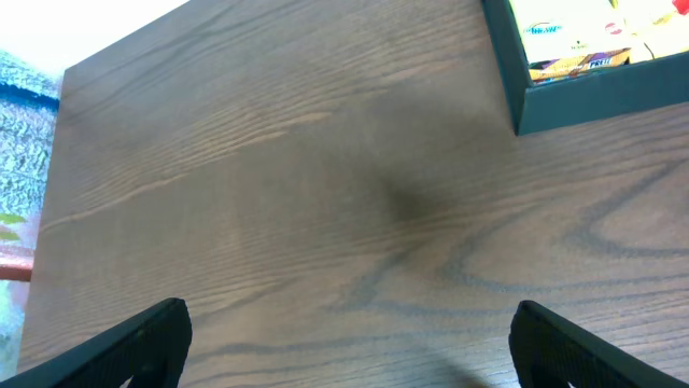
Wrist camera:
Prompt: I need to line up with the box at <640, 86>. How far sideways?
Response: right: 234 millimetres

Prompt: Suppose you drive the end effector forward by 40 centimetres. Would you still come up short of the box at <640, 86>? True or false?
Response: false

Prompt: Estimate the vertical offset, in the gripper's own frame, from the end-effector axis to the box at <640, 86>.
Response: up: 28 millimetres

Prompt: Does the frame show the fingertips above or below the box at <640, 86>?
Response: below

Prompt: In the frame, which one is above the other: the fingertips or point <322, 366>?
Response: the fingertips

